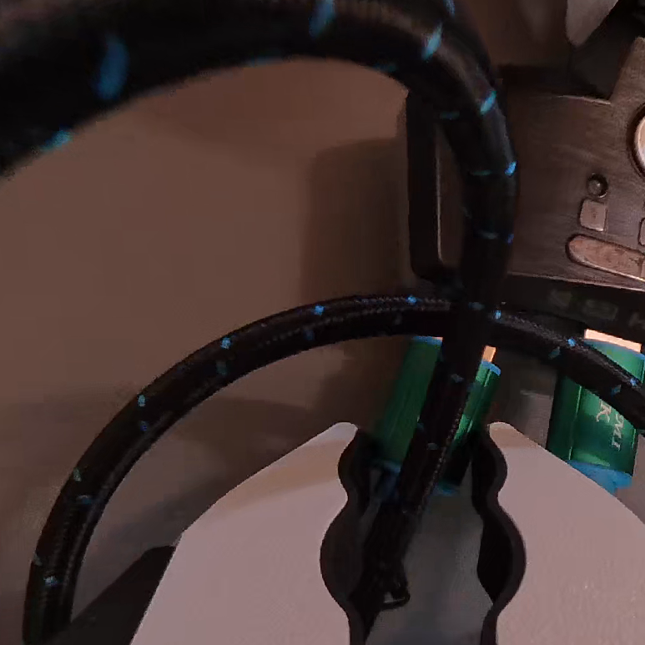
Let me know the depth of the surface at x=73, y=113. 4.7 centimetres
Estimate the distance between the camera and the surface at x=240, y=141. 15.6 centimetres
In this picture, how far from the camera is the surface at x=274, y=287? 15.2 centimetres
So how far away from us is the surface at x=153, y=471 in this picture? 14.4 centimetres
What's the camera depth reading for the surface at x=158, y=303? 14.9 centimetres
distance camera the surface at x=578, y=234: 12.8 centimetres
